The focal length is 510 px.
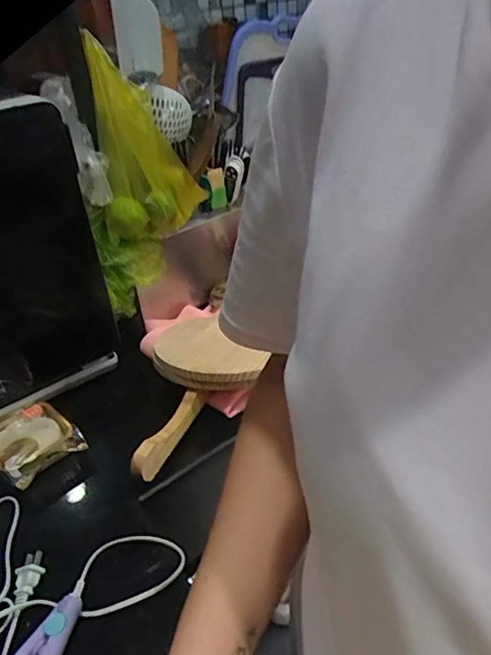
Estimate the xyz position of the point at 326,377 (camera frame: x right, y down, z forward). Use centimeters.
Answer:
(3.1, 1.9, 19.3)

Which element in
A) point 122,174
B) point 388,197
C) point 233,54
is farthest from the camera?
point 233,54

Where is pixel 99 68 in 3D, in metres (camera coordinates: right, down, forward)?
(-0.164, -0.290, 0.571)

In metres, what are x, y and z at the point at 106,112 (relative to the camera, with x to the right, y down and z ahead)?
(-0.158, -0.245, 0.580)

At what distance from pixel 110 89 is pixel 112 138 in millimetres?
54

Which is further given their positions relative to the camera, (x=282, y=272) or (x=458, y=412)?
(x=282, y=272)

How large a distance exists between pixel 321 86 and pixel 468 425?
14.9 cm

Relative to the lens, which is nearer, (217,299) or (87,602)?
(87,602)

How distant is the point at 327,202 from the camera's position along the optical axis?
211 mm

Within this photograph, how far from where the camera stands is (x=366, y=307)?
18.6cm

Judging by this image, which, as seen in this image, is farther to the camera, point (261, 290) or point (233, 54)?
point (233, 54)

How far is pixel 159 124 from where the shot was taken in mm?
687

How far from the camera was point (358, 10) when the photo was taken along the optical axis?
201 millimetres

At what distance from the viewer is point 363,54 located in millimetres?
199

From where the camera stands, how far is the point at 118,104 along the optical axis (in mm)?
594

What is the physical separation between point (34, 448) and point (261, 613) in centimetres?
36.5

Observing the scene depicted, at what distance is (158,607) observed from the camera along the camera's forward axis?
1.476 ft

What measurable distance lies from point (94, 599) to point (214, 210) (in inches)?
22.31

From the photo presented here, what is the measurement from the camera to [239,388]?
24.52 inches

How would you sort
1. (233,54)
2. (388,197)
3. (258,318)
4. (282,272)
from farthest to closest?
(233,54)
(258,318)
(282,272)
(388,197)

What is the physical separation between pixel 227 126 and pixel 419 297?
31.21 inches

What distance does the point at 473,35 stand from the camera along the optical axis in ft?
0.564

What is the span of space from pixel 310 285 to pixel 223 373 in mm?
402
